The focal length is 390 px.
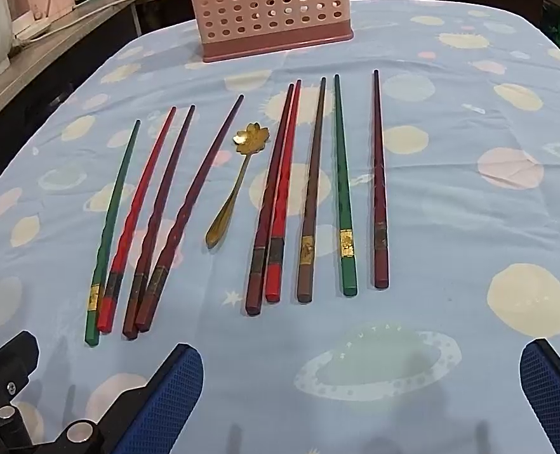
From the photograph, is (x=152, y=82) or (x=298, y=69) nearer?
(x=298, y=69)

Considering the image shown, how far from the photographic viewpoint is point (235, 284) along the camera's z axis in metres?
0.212

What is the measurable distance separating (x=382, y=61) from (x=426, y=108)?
0.100m

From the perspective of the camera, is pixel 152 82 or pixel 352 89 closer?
pixel 352 89

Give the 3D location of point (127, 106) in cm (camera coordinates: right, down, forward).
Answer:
(-17.3, -13.0, 40.0)

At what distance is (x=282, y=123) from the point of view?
0.307 m

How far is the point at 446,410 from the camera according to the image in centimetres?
14.3

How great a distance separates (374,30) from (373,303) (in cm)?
38.7

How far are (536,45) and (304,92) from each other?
0.315 metres

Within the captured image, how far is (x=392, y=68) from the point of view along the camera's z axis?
35.0cm

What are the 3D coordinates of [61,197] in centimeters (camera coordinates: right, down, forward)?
(-19.6, -2.6, 30.9)

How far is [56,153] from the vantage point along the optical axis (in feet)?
1.205

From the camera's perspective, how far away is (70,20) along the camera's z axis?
0.629 metres

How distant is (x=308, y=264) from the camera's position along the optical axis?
20.5 cm

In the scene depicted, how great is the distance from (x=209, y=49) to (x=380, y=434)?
1.456ft

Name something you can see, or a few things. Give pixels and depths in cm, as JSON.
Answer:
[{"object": "gold spoon", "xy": [237, 181], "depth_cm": 27.2}]

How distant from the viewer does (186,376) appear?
105mm

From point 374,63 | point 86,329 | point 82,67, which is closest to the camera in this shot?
point 86,329
